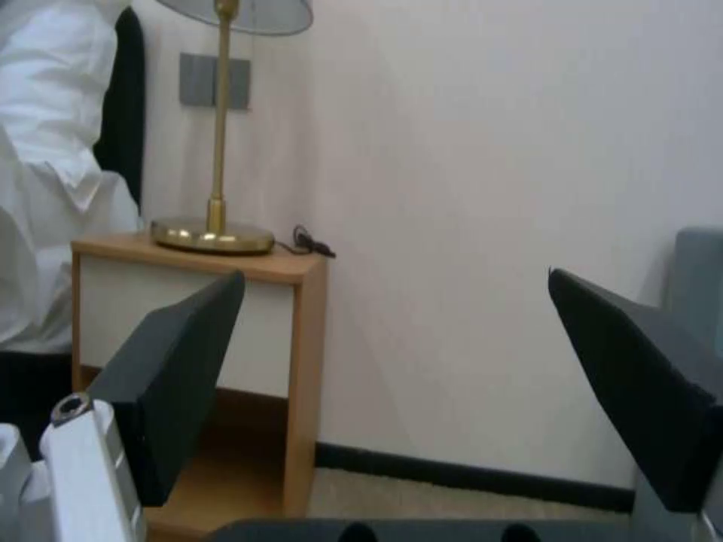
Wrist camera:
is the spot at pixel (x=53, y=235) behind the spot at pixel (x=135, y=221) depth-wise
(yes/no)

no

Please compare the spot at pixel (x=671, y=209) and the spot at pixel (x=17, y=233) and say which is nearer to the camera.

the spot at pixel (x=17, y=233)

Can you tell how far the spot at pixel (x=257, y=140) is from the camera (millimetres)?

909 mm

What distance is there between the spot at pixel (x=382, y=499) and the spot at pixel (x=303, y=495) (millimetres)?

213 mm

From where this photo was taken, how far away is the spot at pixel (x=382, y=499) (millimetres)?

904 mm

